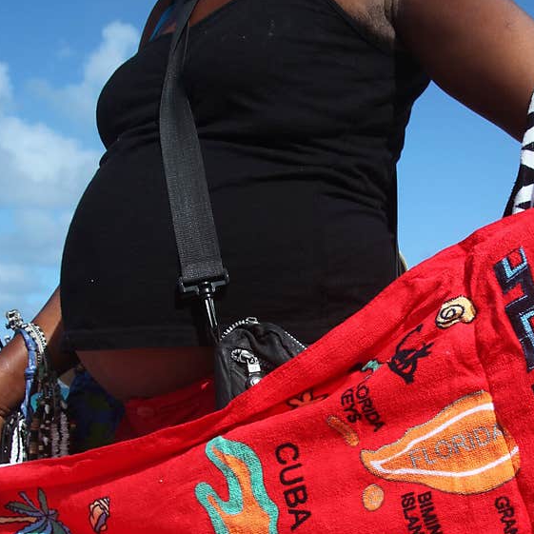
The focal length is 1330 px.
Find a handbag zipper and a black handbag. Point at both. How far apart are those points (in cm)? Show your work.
Handbag zipper: at (251, 323), depth ≈ 161.9 cm
Black handbag: at (200, 232), depth ≈ 161.4 cm
Difference across the image ≈ 12.5 cm
Depth difference = 161.9 − 161.4 = 0.5 cm
Total distance = √(difference across the image² + depth difference²) = √(12.5² + 0.5²) = 12.5 cm
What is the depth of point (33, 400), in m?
1.93
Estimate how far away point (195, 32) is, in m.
1.69
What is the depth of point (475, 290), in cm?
149.2
